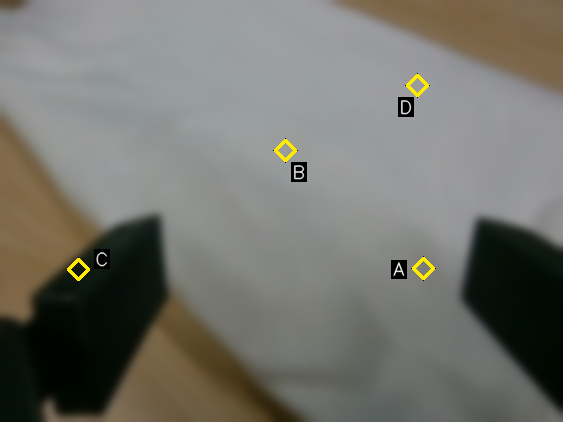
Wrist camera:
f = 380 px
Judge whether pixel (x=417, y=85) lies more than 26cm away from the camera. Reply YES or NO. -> NO
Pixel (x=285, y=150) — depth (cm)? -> Roughly 17.6cm from the viewpoint.
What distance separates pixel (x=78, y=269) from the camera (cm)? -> Roughly 7.0cm from the viewpoint.
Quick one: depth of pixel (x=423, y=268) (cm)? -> Its depth is about 14.1cm.
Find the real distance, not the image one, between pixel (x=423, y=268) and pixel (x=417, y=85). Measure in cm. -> Roughly 10.7cm in a straight line.
